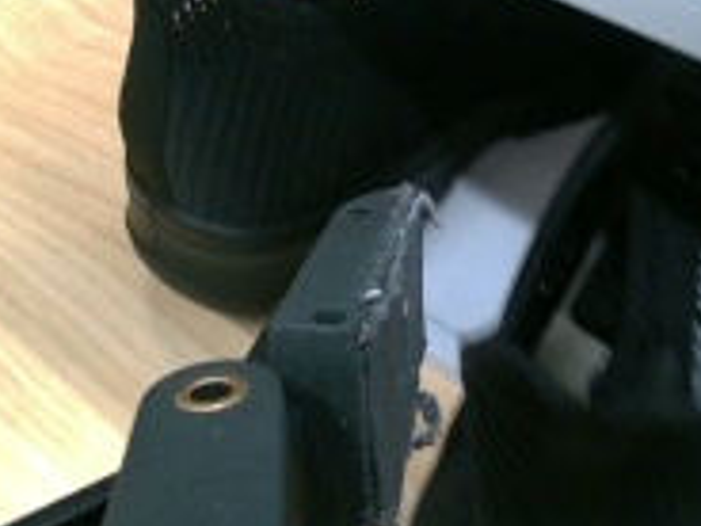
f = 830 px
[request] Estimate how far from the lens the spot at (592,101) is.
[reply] About 31.0 centimetres
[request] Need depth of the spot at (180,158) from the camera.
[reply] About 23.8 centimetres
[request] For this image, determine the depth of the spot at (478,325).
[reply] About 27.3 centimetres
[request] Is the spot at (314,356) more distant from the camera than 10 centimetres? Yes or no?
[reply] No
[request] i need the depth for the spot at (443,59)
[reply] About 25.3 centimetres
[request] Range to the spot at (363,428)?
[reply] About 7.9 centimetres
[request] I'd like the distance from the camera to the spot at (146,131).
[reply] About 23.7 centimetres
